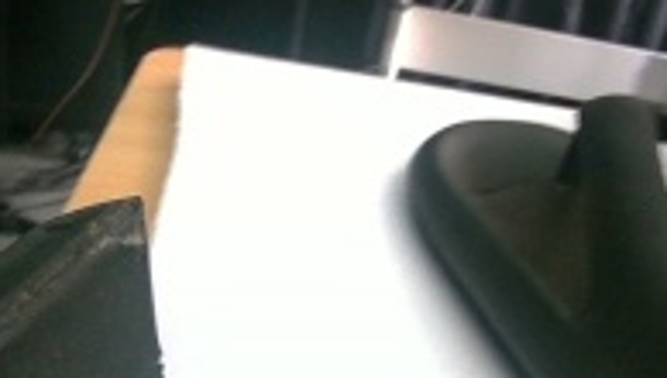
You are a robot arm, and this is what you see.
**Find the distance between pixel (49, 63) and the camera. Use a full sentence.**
Looking through the camera, pixel (49, 63) is about 1.57 meters away.

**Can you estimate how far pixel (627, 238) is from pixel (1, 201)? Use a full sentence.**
In the real scene, pixel (1, 201) and pixel (627, 238) are separated by 1.34 meters, point to point.

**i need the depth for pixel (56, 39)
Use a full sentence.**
Along the camera's viewing axis, pixel (56, 39) is 1.55 meters out.

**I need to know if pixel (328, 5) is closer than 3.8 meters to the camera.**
Yes

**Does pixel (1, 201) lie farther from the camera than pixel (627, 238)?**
Yes

